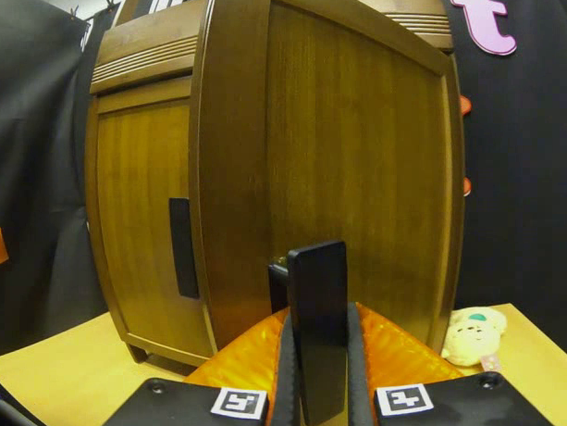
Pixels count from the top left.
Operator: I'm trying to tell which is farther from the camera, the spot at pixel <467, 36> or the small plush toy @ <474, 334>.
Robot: The spot at pixel <467, 36>.
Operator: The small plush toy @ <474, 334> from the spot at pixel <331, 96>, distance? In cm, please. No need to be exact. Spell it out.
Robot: Sixty centimetres.
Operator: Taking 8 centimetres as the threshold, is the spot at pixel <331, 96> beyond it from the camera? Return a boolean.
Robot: True
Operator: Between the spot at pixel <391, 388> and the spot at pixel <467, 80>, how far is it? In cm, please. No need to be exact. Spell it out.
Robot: Eighty-eight centimetres.
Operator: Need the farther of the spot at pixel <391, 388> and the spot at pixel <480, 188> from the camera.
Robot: The spot at pixel <480, 188>.
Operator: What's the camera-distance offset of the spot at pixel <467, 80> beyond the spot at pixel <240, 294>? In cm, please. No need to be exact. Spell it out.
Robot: Forty-seven centimetres.
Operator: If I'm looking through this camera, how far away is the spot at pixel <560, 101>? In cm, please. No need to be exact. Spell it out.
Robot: Fifty-four centimetres.
